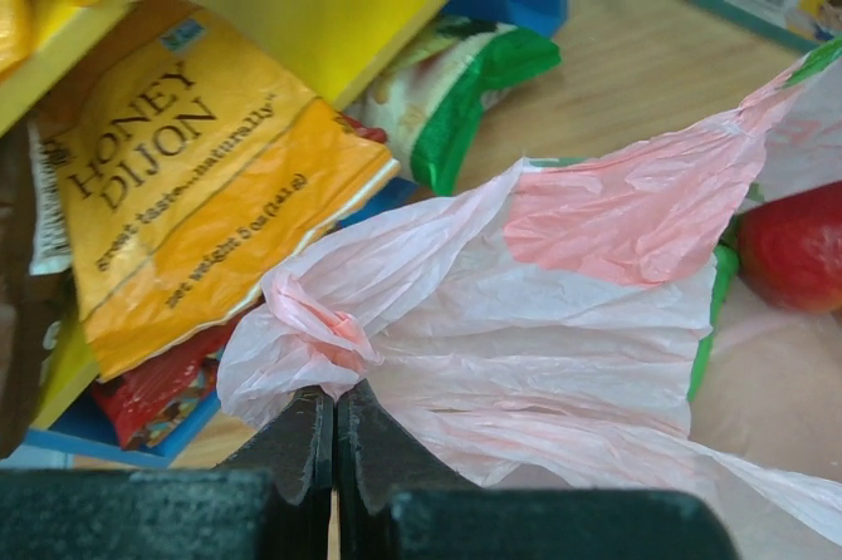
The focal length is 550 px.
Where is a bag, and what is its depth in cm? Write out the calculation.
Position in the image: (215, 166)
Edge pixels: (76, 275), (285, 70)
Span in pixels = √((285 − 76)² + (275 − 70)²) = 293 px
Actual span ≈ 14.9 cm
Depth = focal length × actual span ÷ span in pixels = 550 × 14.9 ÷ 293 = 28.0 cm
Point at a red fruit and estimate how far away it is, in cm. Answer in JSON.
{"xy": [803, 231], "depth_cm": 28.7}
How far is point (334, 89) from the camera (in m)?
0.326
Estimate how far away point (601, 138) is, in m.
0.418
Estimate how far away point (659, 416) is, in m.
0.145
